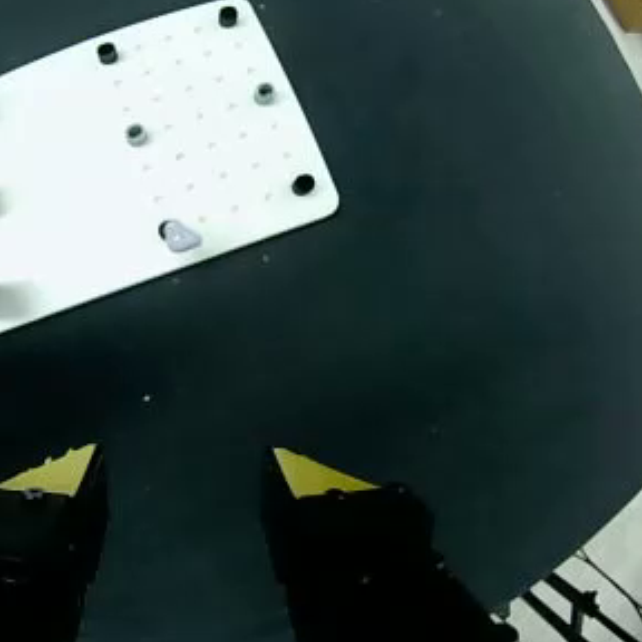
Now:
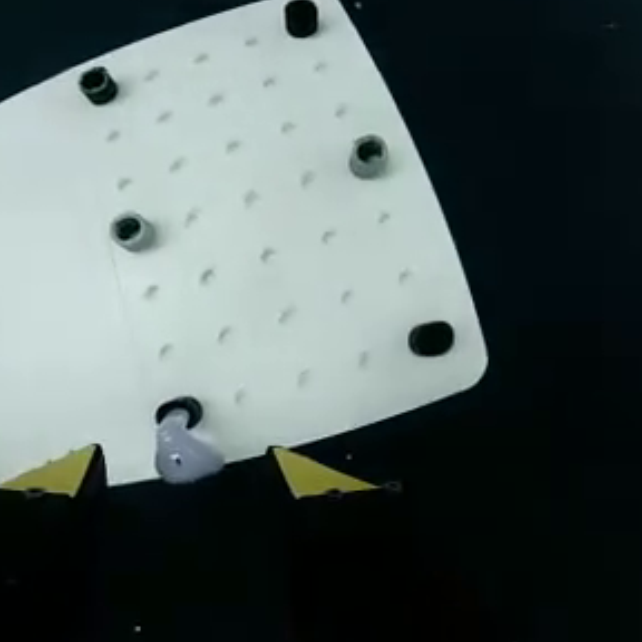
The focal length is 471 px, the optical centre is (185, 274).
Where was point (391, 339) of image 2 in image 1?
[282, 186]
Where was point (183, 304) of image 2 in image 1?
[166, 173]
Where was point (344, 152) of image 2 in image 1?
[251, 92]
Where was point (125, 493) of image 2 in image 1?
[136, 292]
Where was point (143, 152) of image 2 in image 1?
[137, 92]
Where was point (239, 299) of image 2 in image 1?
[197, 169]
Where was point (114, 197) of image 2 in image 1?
[122, 117]
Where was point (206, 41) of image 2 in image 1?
[170, 28]
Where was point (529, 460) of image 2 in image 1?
[375, 261]
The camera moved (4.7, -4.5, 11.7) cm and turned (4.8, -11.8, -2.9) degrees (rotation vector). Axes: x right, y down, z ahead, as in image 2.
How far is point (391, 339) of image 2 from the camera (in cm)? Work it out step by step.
Same point in image 1: (282, 186)
Lens distortion: too large to triangulate
Depth ≈ 13.5 cm
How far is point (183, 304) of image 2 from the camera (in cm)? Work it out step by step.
Same point in image 1: (166, 173)
Lens distortion: small
With the camera's turn undone = (166, 173) rotated by (-4.8, 11.8, 2.9) degrees = (267, 214)
Shift in y = 214 - 304 = -90 px
Pixels from centre = 214 - 274 = -60 px
Depth = (focal length * move down - pixels from centre * move ahead) / shift = (471 * (-4.5) - (-60) * 11.7) / (-90) = (-2119.5 - (-702)) / (-90) = -1417.5 / (-90) = 15.8 cm
